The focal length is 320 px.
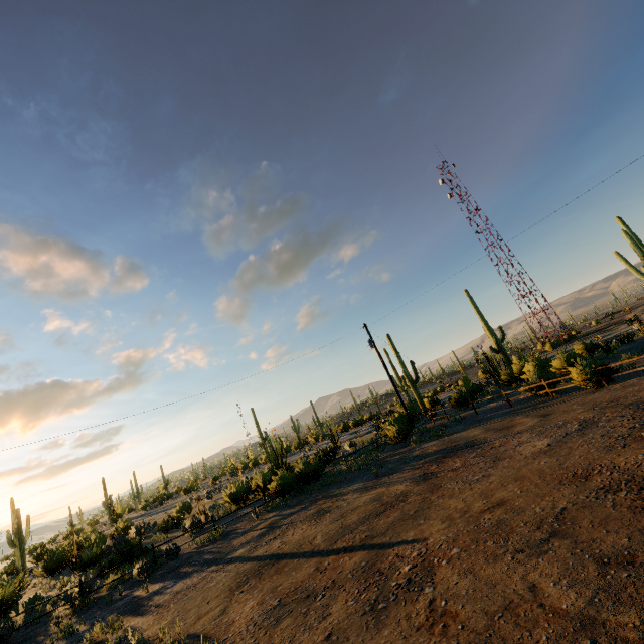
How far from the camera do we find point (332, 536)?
934 cm

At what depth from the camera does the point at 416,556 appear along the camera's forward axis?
20.4 ft

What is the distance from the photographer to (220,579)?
972 cm

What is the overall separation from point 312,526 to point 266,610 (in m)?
4.65

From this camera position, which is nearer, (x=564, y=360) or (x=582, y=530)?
(x=582, y=530)

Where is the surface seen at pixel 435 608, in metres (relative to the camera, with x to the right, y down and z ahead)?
(1.64, 4.16, 4.68)

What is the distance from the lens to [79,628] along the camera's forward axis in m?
10.5

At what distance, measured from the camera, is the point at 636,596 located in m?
3.48

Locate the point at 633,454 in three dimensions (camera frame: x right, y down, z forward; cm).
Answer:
(636, 270, 657)

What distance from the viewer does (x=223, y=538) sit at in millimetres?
14938

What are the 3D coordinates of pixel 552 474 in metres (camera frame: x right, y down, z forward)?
(5.18, 3.42, 7.23)

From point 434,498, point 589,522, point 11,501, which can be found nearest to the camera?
point 589,522

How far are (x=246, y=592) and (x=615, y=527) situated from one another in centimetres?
796

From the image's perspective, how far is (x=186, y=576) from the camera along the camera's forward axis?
37.5 feet

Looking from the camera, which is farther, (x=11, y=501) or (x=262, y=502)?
(x=11, y=501)

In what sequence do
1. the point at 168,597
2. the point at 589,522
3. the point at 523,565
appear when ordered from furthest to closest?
the point at 168,597 → the point at 589,522 → the point at 523,565

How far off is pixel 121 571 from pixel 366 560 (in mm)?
14562

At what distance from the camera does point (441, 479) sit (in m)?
10.5

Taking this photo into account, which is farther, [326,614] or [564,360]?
[564,360]

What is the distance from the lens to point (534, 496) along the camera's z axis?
6633 millimetres

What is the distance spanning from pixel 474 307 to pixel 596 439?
77.7ft

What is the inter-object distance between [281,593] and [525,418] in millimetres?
12610

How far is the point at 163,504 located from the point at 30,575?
108 ft
